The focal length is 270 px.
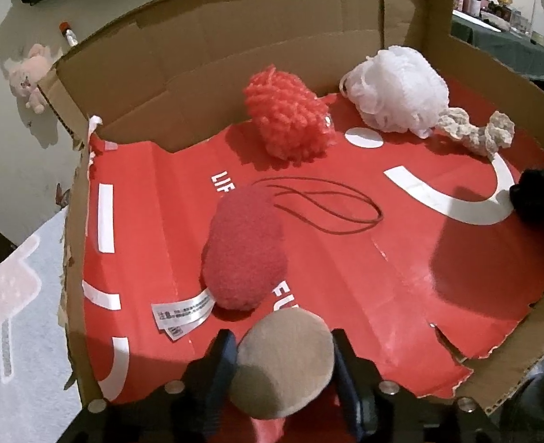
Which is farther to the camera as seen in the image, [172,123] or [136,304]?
[172,123]

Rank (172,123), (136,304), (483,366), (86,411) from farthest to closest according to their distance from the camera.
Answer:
1. (172,123)
2. (136,304)
3. (483,366)
4. (86,411)

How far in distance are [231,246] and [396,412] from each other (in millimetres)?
102

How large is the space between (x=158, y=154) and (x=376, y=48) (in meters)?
0.236

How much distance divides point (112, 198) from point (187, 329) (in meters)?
0.104

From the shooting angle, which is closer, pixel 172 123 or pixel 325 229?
pixel 325 229

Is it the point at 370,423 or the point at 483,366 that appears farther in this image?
the point at 483,366

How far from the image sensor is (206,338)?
0.404 feet

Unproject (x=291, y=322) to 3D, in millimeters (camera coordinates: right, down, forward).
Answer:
(8, 41, 105)

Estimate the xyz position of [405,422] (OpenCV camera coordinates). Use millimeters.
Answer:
(36, 52, 51)

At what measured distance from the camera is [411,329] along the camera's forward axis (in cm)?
11.5

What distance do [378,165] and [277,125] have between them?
0.256 feet

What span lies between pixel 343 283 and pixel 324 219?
0.043 meters

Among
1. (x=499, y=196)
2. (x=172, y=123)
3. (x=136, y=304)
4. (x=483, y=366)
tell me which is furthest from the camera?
(x=172, y=123)

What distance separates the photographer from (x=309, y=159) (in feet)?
0.648

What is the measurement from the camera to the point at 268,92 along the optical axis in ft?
0.571

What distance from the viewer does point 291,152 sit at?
0.188 metres

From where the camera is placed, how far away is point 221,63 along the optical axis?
0.194 m

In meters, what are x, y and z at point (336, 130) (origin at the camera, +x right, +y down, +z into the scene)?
(0.053, -0.078, 0.217)

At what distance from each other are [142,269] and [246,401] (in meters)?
0.090

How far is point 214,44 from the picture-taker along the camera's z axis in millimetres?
180

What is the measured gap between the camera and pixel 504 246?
0.132 metres

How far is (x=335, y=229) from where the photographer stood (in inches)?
6.24
